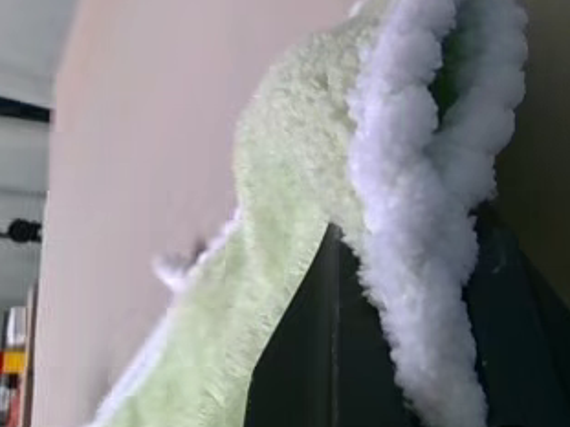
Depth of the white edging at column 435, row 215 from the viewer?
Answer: 0.069 metres
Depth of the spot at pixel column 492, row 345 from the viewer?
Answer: 0.064 metres
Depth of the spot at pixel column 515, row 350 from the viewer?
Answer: 0.063 metres
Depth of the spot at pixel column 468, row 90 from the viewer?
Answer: 0.083 metres
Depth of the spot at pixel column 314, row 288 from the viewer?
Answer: 0.070 metres
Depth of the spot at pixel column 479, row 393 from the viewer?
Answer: 0.061 metres
